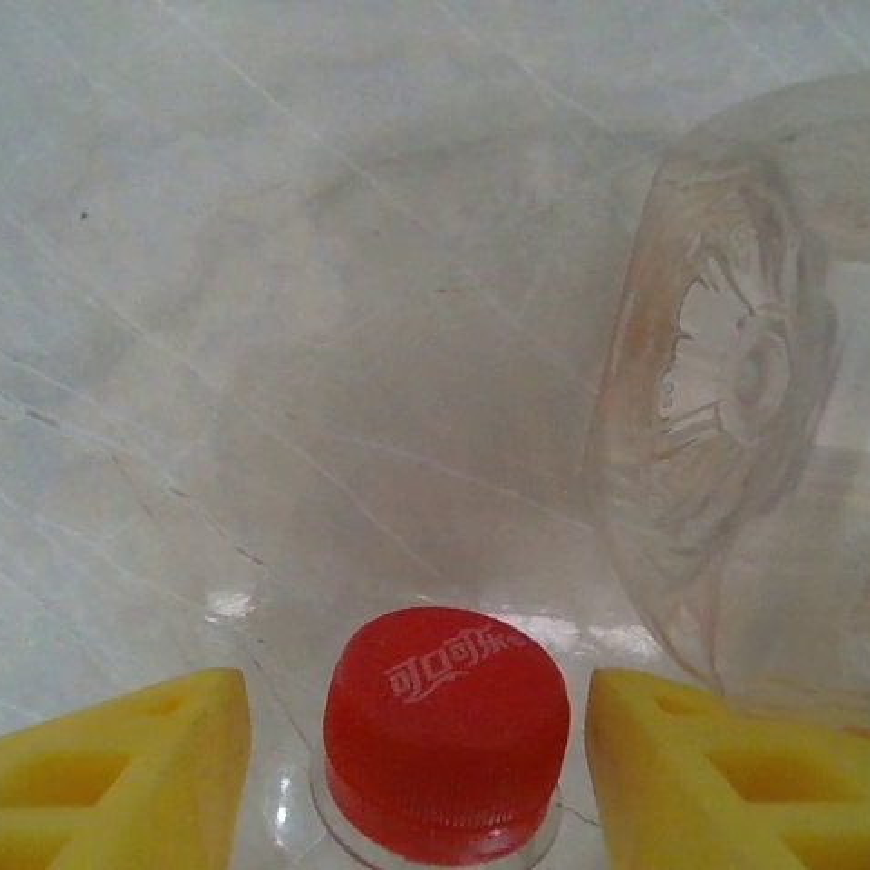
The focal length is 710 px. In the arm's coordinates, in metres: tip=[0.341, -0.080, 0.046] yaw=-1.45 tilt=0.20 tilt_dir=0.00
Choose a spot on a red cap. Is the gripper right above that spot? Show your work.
Red cap: pixel (448, 715)
Going straight down, the gripper lands at: (418, 706)
Offset right in the image ≈ 0.003 m
Offset up in the image ≈ 0.007 m
Image right, in the arm's axes = (cos(yaw), sin(yaw)) = (cos(-1.45), sin(-1.45)) = (0.121, -0.993)
Image up, in the arm's axes = (-sin(yaw), cos(yaw)) = (0.993, 0.121)
Move = offset right × image right + offset up × image up = 0.003 × (0.121, -0.993) + 0.007 × (0.993, 0.121) = (0.007, -0.002) m
New position = tip + move = (0.341, -0.080) + (0.007, -0.002) = (0.348, -0.082) m
Length of the move = √(0.007² + (-0.002)²) = 0.007 m
Lined up (within 0.02 m)? 0.007 < 0.02, so yes
